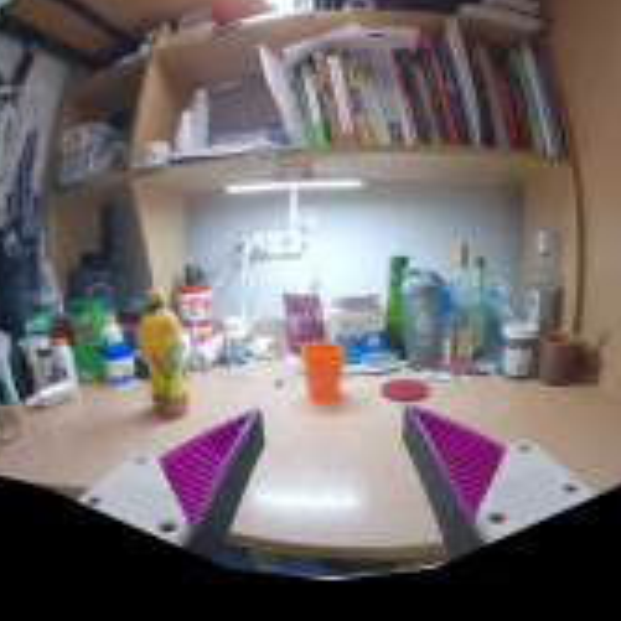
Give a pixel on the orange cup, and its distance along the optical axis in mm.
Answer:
(321, 369), 553 mm

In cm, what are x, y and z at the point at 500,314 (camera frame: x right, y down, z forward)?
(45.6, 1.7, 69.1)

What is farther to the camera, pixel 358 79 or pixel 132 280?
pixel 132 280

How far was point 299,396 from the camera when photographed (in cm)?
59.6

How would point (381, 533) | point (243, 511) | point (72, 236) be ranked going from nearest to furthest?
point (381, 533)
point (243, 511)
point (72, 236)

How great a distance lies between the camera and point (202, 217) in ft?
3.314

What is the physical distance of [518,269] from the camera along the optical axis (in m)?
0.891

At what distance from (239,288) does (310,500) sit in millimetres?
794

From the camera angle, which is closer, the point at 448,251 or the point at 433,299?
the point at 433,299

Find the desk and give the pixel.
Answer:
(325, 466)

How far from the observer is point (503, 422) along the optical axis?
0.423 m

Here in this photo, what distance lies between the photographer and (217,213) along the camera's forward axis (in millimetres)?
1000

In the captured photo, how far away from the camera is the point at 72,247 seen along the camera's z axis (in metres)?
0.805

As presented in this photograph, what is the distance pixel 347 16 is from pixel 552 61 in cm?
50.8

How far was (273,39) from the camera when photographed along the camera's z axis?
0.565 metres

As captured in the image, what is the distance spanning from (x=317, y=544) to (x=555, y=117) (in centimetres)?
85.4

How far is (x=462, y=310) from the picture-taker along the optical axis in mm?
638

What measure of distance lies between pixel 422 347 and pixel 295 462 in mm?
407

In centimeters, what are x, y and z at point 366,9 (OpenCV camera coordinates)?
(10.7, -64.5, 45.8)
